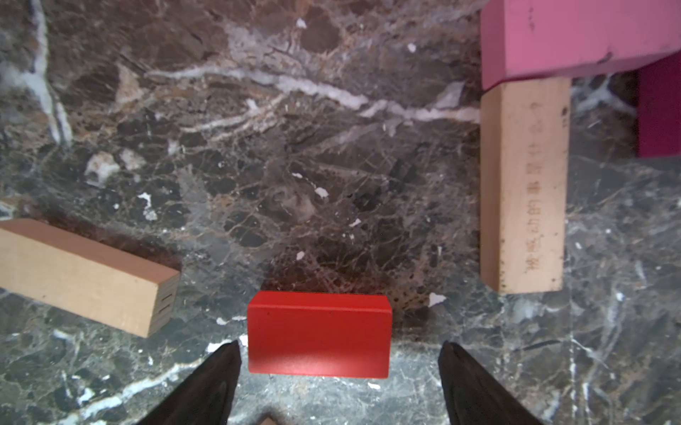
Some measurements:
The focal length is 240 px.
How far is it from the tan block at (524, 184) over to the red block at (318, 335) in cm? Tell me briefly. The distance separating the tan block at (524, 184) and the red block at (318, 335) is roughly 9.6cm.
What is the longest measurement of the red block at (318, 335) in cm? Tell me briefly. At full length, the red block at (318, 335) measures close to 5.7cm.
Estimate how far from the lens the pink block at (575, 36) is. (Unit: cm) Tell me briefly. Measured from the camera, the pink block at (575, 36) is 8.3cm away.
